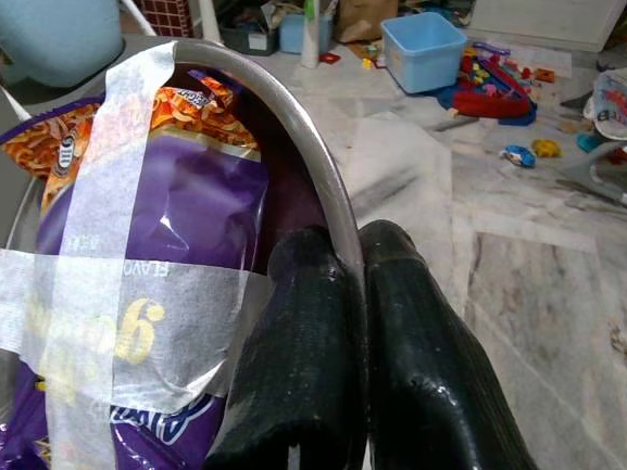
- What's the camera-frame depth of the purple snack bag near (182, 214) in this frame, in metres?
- It's 0.108m away.
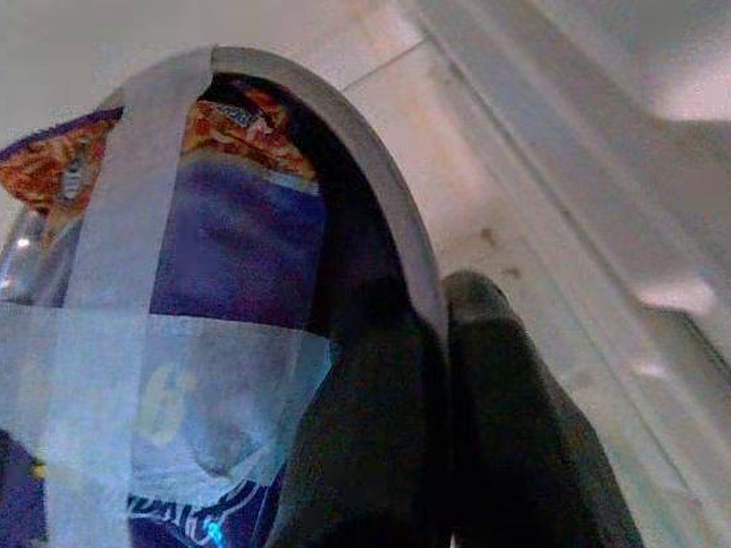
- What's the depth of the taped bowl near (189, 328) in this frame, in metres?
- It's 0.100m away.
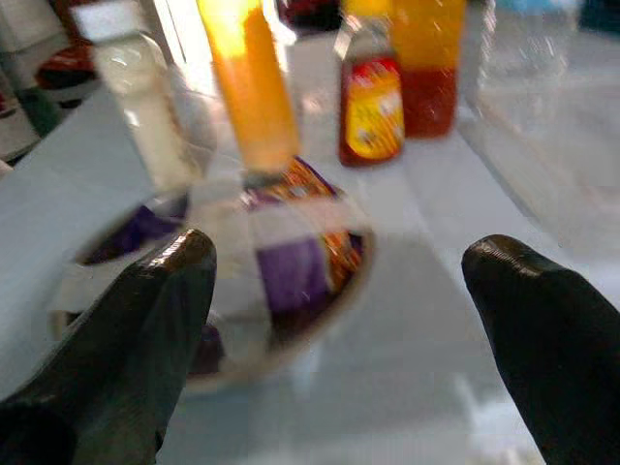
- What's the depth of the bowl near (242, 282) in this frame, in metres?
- It's 0.173m away.
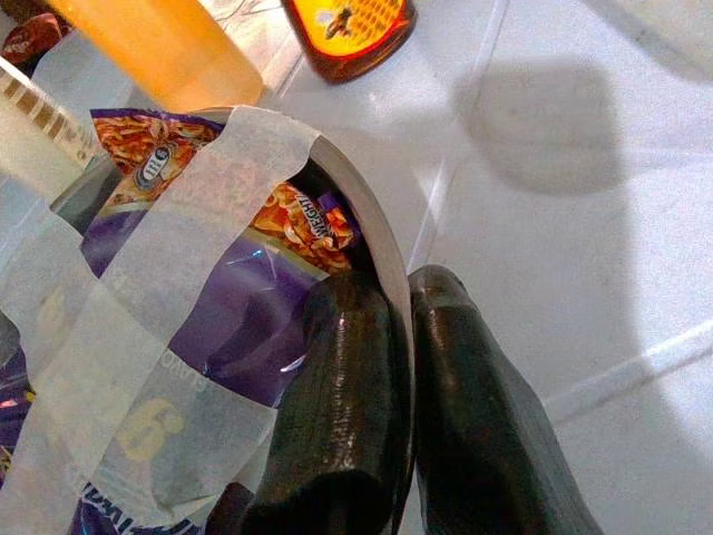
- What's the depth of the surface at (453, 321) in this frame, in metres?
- It's 0.072m away.
